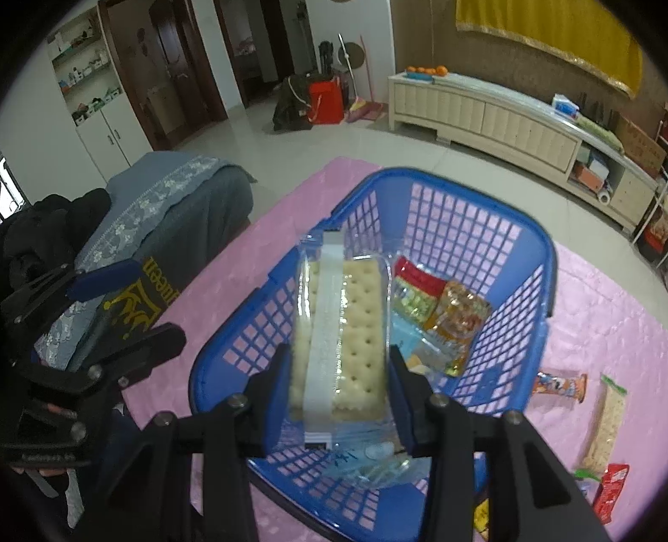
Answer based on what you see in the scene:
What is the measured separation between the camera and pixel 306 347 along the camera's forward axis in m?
0.11

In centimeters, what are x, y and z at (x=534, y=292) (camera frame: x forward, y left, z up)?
(15.1, -15.0, -1.4)

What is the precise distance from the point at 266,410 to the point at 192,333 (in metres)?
0.28

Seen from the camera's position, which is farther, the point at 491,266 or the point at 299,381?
the point at 491,266

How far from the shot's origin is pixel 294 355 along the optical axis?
107 mm

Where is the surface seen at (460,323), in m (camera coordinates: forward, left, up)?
(0.236, -0.128, -0.052)

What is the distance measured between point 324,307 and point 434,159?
135.6 cm

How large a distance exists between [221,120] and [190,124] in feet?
2.12

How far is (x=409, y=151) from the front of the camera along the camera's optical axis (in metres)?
1.28

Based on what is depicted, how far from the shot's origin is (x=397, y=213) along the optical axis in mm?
252

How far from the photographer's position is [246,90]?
2.71 metres

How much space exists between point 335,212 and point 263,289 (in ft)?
0.27

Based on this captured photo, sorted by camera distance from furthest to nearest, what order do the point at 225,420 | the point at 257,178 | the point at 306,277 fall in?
the point at 257,178, the point at 306,277, the point at 225,420

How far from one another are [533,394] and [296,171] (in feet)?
4.44

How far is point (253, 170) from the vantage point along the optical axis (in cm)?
138.3

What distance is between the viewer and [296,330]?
0.11 m

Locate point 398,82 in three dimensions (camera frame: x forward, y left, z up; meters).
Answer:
(1.161, -0.361, 1.077)

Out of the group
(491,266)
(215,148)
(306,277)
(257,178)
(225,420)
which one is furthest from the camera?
(215,148)

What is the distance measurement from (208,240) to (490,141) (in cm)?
141.2

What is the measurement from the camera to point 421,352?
20.8cm

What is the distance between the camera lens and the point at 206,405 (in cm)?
12.2

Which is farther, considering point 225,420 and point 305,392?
point 305,392

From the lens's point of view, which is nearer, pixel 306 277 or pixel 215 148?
pixel 306 277
